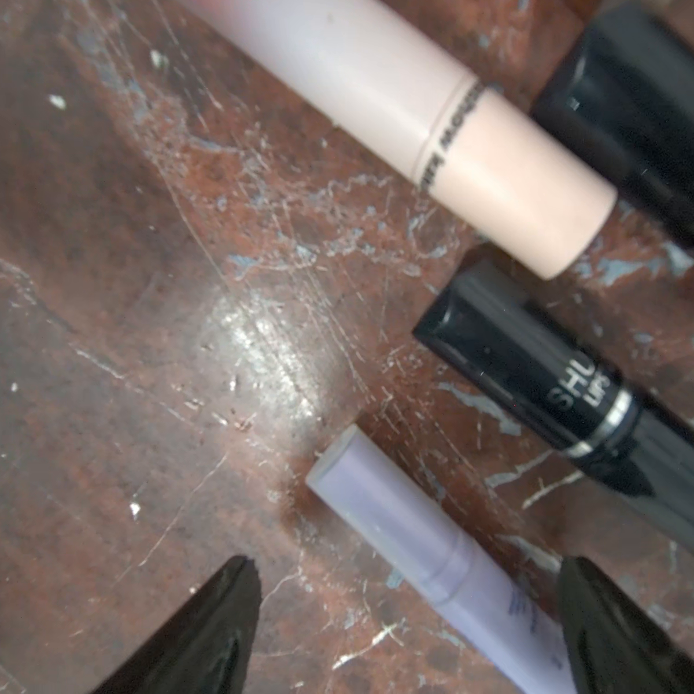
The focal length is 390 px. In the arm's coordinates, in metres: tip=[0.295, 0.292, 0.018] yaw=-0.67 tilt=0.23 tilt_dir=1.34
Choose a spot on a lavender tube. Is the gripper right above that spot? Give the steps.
Lavender tube: pixel (385, 510)
Going straight down, the gripper lands at: (408, 572)
Gap right in the image ≈ -0.006 m
Gap up in the image ≈ 0.017 m
Image right, in the arm's axes = (cos(yaw), sin(yaw)) = (cos(-0.67), sin(-0.67)) = (0.784, -0.621)
Image up, in the arm's axes = (-sin(yaw), cos(yaw)) = (0.621, 0.784)
Move = gap right * image right + gap up * image up = -0.006 * (0.784, -0.621) + 0.017 * (0.621, 0.784) = (0.006, 0.017) m
Target = tip + move = (0.295, 0.292) + (0.006, 0.017) = (0.301, 0.309) m
Distance to move = sqrt(0.006^2 + 0.017^2) = 0.018 m
Lined up (within 0.02 m)? 0.018 < 0.02, so yes
